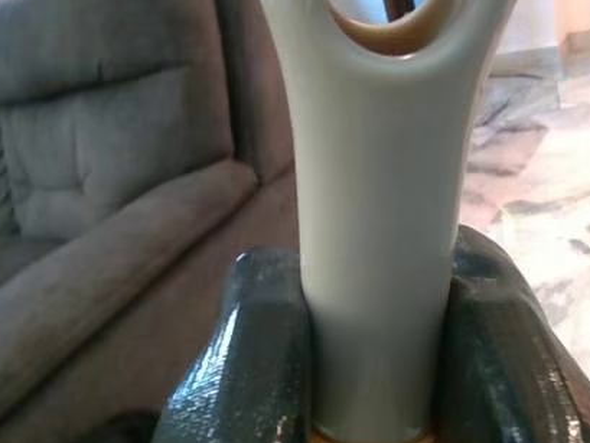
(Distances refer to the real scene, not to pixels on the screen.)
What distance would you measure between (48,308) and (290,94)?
81.6cm

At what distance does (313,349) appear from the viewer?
0.266ft

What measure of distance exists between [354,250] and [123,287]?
2.652ft

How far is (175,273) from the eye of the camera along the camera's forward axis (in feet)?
2.924

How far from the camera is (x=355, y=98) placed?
0.061m

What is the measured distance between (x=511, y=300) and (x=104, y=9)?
0.996m

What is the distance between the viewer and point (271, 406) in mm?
60

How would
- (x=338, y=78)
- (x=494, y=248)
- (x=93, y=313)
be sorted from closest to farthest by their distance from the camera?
(x=338, y=78)
(x=494, y=248)
(x=93, y=313)

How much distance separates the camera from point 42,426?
0.784 m

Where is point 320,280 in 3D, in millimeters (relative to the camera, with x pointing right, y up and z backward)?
(3, -8, -76)

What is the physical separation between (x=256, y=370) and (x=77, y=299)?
2.643ft

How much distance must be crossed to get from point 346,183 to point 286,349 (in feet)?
0.067

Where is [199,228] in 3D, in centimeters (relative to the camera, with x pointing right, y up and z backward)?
(-14.8, -1.2, -92.5)

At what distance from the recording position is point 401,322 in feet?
0.244

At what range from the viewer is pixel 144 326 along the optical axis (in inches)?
33.61

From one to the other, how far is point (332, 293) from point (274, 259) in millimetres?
14

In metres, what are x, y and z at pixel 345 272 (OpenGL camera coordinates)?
(0.006, -0.006, -0.072)

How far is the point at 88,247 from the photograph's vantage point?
0.885 m

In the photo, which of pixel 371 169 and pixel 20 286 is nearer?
pixel 371 169

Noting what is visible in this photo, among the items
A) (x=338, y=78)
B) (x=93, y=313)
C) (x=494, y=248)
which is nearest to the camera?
(x=338, y=78)

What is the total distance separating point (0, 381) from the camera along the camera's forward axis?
765mm

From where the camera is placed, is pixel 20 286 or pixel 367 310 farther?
pixel 20 286

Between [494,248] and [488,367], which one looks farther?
[494,248]
